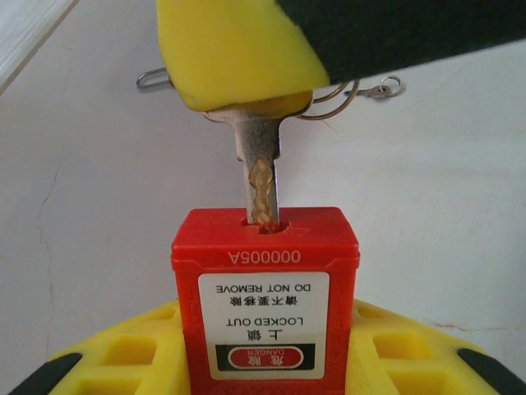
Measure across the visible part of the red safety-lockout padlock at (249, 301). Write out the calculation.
Real size ≈ 3.6 cm
Edge pixels: (179, 301), (352, 301)
Size in pixels = 352 - 179 = 173 px
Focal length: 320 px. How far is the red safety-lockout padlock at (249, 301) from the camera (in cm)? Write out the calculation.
Depth = focal length × real size / size in pixels = 320 × 3.6 / 173 = 6.7 cm
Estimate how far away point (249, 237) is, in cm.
6.7
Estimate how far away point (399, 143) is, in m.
0.223
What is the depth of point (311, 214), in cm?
7.7
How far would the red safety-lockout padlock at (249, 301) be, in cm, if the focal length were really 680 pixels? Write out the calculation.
Depth = focal length × real size / size in pixels = 680 × 3.6 / 173 = 14.2 cm
